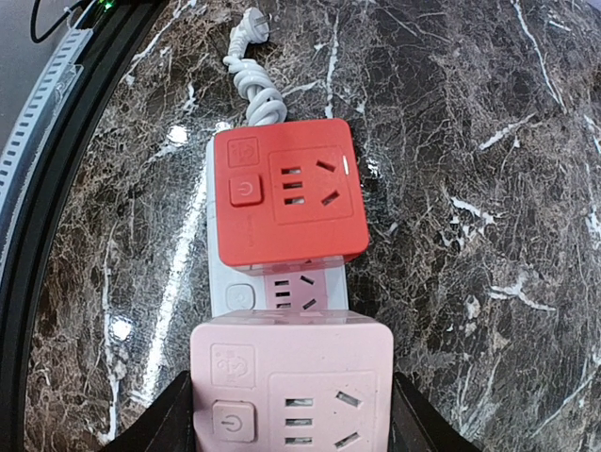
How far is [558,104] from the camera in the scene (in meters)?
0.237

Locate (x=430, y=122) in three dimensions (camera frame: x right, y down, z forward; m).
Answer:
(0.103, -0.081, 0.231)

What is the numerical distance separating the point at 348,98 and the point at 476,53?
14.8 centimetres

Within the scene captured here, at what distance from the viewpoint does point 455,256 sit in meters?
0.209

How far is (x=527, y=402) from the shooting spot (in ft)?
0.602

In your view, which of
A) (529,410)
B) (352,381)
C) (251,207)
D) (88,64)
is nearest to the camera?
(352,381)

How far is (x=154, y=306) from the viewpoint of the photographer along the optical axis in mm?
205

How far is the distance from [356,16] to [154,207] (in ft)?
0.805

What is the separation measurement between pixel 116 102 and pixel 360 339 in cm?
27.7

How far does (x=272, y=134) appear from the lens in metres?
0.132

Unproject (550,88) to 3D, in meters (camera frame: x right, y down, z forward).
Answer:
(0.256, -0.140, 0.241)

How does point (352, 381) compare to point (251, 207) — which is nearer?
point (352, 381)

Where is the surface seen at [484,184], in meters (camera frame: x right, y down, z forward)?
(0.142, -0.032, 0.220)

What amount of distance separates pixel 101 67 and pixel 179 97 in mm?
110

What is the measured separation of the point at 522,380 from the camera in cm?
18.8

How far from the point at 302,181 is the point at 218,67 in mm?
178

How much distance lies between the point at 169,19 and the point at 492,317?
390 millimetres

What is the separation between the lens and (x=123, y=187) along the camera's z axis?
0.735 ft

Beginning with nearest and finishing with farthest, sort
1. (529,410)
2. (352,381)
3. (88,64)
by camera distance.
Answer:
(352,381), (529,410), (88,64)

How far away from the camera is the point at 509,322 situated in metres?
0.198

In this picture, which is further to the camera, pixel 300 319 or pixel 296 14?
pixel 296 14

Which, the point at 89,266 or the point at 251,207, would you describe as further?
the point at 89,266

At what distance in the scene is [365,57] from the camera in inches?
9.66
